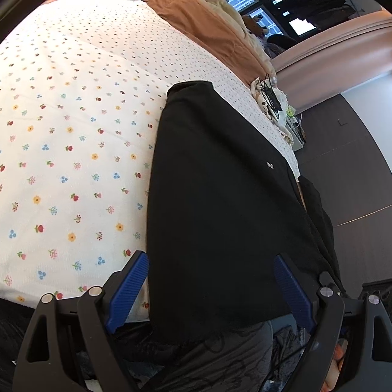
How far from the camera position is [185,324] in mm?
116

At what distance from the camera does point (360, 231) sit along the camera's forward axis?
100.1 cm

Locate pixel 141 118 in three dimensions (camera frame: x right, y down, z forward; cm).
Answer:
(-7.7, -10.6, 23.3)

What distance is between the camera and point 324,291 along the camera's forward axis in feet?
0.20

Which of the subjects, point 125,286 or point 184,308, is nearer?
point 125,286

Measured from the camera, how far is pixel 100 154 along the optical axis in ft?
0.57

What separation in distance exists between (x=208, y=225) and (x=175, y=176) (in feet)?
0.18

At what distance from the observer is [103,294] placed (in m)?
0.07

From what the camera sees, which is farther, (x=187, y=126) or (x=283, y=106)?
(x=283, y=106)

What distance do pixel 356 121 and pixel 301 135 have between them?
641mm

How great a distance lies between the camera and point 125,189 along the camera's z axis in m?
0.18

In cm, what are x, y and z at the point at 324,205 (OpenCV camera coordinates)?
(110.1, 7.0, 130.8)

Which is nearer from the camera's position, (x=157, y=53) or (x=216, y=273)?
(x=216, y=273)

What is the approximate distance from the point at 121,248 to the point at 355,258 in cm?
159.3

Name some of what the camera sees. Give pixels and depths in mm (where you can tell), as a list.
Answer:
- flowered bedsheet (59,150): 143 mm
- orange blanket (210,27)
- large black garment (225,196): 192 mm

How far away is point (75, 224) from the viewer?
134 millimetres

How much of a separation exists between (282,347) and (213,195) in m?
1.08

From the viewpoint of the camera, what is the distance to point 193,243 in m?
0.15
